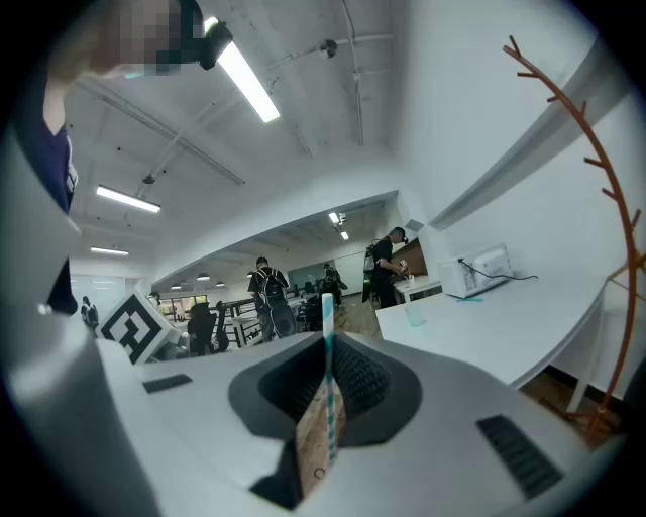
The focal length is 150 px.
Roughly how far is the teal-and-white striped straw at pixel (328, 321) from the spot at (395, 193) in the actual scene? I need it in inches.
Roughly 101.5 inches
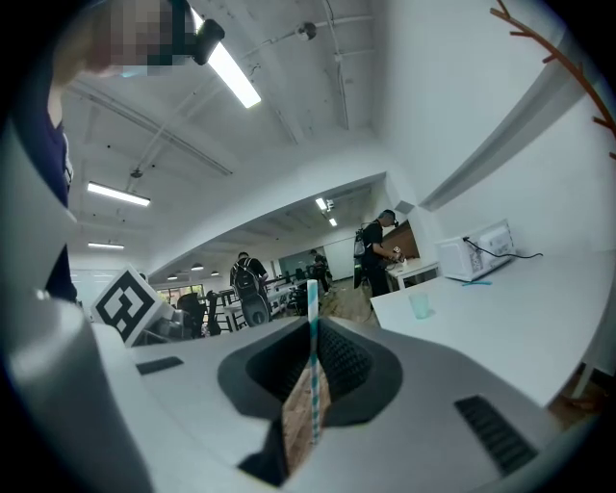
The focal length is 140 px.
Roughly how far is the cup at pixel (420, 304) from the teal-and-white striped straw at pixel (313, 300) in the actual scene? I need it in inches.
Roughly 23.8 inches
